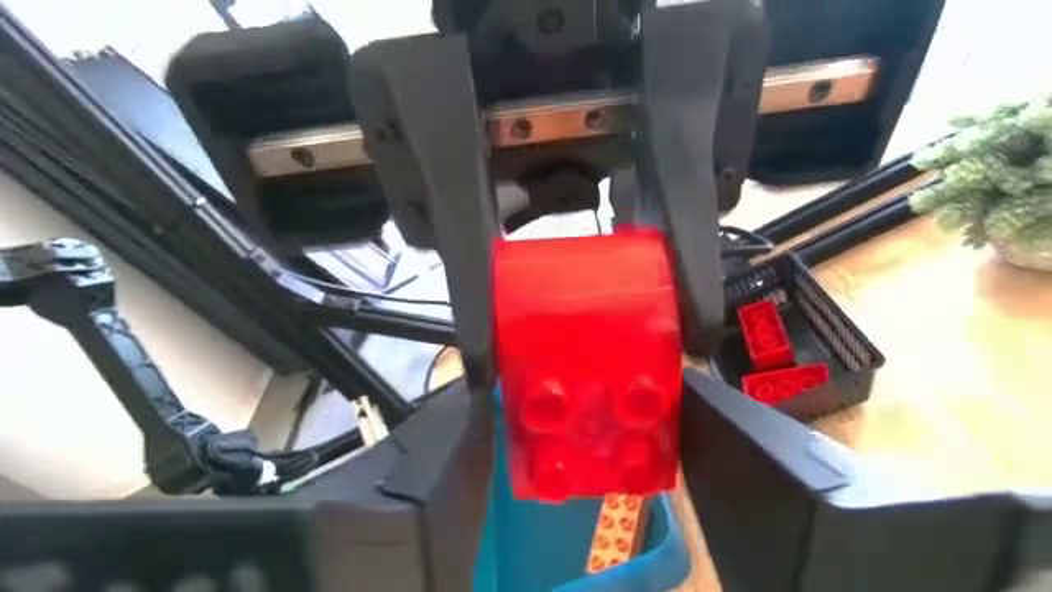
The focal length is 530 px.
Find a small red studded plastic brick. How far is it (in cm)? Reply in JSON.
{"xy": [768, 344], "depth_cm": 46.6}
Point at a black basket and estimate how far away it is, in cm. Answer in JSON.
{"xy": [830, 342], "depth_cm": 44.3}
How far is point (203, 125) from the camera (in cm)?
12.8
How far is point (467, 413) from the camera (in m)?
0.08
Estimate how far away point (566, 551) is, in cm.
43.9
